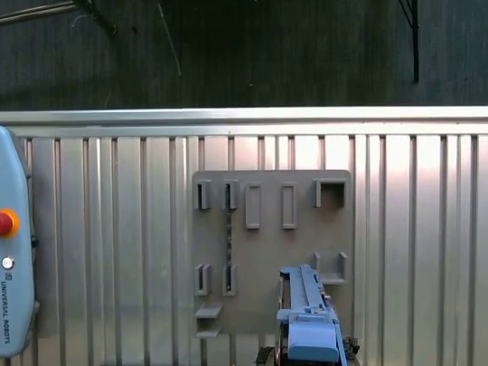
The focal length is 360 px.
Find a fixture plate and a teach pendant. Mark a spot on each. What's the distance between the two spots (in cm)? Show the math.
Fixture plate: pixel (266, 244), depth: about 46.4 cm
Teach pendant: pixel (7, 255), depth: about 44.2 cm
Difference across the image: about 32.3 cm
Depth difference = 46.4 - 44.2 = 2.2 cm
Straight-line distance = sqrt(difference across the image^2 + depth difference^2) = sqrt(32.3^2 + 2.2^2) = 32.4 cm
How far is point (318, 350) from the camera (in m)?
0.123
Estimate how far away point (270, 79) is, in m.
1.276
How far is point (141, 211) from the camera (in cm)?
47.8
